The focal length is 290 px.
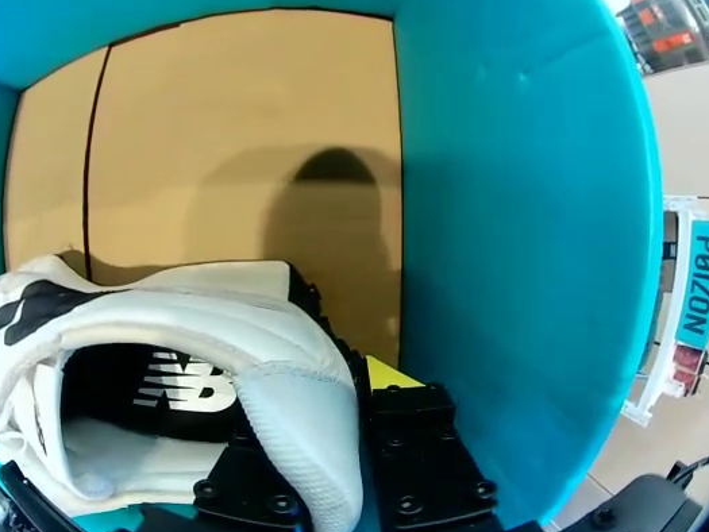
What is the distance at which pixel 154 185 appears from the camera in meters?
0.131

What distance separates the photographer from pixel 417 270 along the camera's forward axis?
14.5 cm

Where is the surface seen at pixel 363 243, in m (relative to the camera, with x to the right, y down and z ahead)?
(0.005, -0.012, 0.158)

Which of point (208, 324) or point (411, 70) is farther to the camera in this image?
point (411, 70)

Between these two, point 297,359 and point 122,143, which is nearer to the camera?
point 297,359

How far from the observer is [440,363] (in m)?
0.121

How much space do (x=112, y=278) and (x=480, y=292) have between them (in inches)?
7.97

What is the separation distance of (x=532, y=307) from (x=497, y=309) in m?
0.017

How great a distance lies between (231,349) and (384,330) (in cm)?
11.2

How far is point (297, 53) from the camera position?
5.21 inches

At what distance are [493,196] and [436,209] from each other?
0.041m

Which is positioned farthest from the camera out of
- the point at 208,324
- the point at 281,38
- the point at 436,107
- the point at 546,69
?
the point at 281,38

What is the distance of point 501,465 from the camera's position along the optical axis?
0.068 m

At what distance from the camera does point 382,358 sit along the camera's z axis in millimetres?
171

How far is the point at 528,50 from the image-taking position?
49 millimetres

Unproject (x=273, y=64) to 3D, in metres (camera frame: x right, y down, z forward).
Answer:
(-0.047, -0.118, 0.131)

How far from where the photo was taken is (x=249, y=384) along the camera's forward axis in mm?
66
